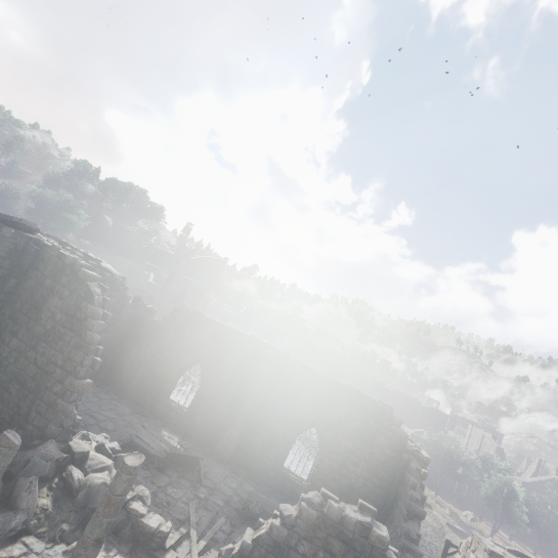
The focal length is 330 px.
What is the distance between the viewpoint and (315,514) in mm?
10204

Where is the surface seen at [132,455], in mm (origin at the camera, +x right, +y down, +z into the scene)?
(-3839, 4625, 9053)

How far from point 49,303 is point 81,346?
247 cm

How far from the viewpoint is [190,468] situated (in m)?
17.1

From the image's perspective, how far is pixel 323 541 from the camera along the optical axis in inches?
397

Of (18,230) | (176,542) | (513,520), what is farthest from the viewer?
(513,520)

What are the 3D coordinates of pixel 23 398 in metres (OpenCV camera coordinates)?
(-9.44, 4.40, 12.70)

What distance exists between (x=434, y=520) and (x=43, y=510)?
112 feet

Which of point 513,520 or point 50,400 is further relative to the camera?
point 513,520

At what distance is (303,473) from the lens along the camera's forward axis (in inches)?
1571

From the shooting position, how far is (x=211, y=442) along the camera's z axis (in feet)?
67.5

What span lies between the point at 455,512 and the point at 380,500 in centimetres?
3840

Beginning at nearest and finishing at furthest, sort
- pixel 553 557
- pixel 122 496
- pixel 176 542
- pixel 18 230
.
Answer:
1. pixel 122 496
2. pixel 176 542
3. pixel 18 230
4. pixel 553 557

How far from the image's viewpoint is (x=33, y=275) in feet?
46.1

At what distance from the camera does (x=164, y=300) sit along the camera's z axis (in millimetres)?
48846

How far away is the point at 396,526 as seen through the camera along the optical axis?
52.4 ft

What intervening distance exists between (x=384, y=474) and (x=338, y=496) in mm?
2807

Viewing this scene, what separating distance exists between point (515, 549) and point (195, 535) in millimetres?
17295

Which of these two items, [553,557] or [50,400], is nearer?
[50,400]

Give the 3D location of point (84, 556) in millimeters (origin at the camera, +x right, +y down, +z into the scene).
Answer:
(-4616, 6593, 8363)

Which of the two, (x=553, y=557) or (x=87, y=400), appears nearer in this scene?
(x=87, y=400)

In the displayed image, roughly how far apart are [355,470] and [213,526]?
8.85 metres

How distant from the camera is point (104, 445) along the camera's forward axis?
43.8 feet
